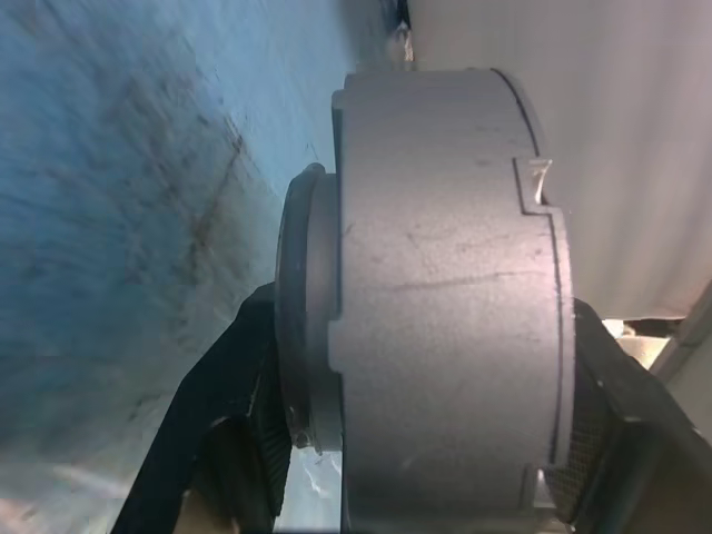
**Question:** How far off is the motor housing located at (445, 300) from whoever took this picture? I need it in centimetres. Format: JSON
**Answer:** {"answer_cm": 5.9}

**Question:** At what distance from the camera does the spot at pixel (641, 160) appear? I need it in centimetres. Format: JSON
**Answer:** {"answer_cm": 52.5}

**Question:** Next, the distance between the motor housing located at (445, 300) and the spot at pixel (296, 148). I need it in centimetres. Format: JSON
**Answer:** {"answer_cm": 15.2}

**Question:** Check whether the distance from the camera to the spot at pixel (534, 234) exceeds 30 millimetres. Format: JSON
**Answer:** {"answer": true}

